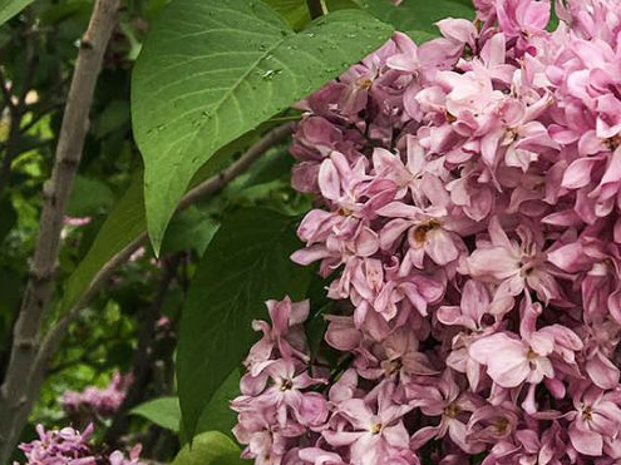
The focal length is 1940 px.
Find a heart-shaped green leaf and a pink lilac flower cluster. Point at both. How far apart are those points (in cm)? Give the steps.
Heart-shaped green leaf: pixel (226, 80), depth ≈ 44.7 cm
Pink lilac flower cluster: pixel (619, 201), depth ≈ 40.8 cm
Difference across the image ≈ 9.3 cm
Depth difference = 44.7 - 40.8 = 3.9 cm
Total distance = sqrt(difference across the image^2 + depth difference^2) = sqrt(9.3^2 + 3.9^2) = 10.1 cm
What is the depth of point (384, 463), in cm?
43.2
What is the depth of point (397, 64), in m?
0.469
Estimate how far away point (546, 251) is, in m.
0.429
